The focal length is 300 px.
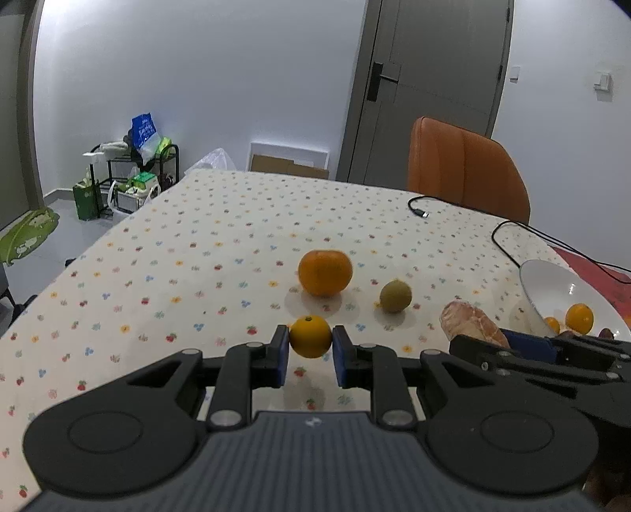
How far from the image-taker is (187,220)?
31.6cm

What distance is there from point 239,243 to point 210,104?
159.0 cm

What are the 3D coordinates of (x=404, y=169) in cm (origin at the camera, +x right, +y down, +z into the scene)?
(55.3, -56.2, 163.6)

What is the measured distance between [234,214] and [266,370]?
275 mm

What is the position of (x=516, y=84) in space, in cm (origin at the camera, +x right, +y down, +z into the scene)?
(115.4, -101.0, 112.6)

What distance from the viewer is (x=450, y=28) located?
113.1 cm

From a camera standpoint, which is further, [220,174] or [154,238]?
[220,174]

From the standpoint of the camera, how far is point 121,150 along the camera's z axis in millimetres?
1453

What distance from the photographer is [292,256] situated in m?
0.287

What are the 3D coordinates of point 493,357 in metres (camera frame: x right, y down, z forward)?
(0.097, 0.050, 0.129)

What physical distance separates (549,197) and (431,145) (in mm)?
884

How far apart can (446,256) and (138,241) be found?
350 millimetres

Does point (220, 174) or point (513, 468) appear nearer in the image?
point (513, 468)

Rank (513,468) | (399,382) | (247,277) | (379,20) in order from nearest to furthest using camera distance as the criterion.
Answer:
(513,468) < (399,382) < (247,277) < (379,20)

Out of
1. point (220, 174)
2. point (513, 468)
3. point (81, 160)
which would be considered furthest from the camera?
point (81, 160)

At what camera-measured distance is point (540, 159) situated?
100.8 cm

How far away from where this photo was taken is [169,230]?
11.54 inches

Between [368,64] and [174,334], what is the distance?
5.436 feet

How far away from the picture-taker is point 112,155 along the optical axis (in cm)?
144.8

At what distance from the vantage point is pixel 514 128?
120.5cm

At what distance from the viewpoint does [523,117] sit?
3.645ft

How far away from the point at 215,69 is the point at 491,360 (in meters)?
1.824

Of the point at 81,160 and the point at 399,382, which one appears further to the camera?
the point at 81,160
